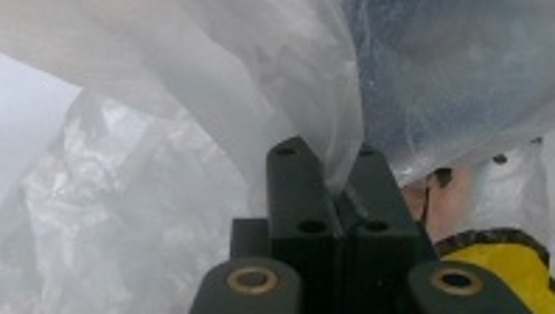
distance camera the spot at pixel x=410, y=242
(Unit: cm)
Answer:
around 8.5 cm
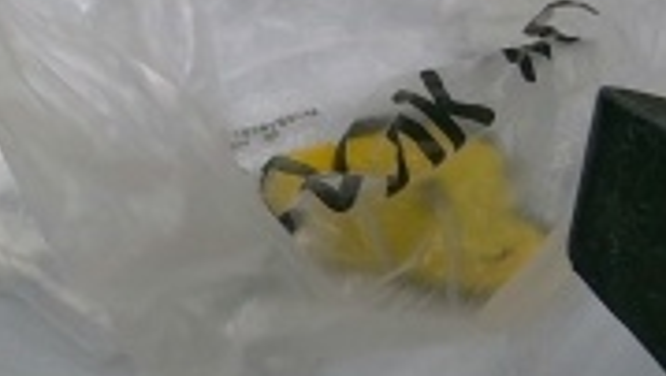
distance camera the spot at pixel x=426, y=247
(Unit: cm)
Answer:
around 25.8 cm
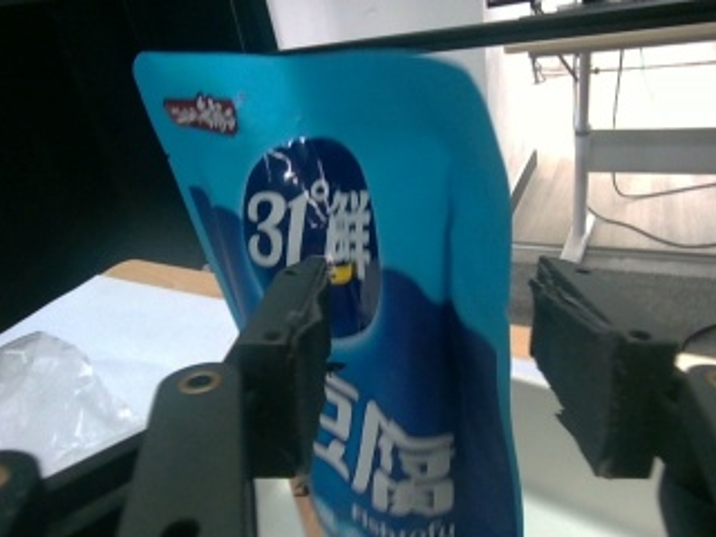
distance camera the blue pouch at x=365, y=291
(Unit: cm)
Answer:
around 13.7 cm
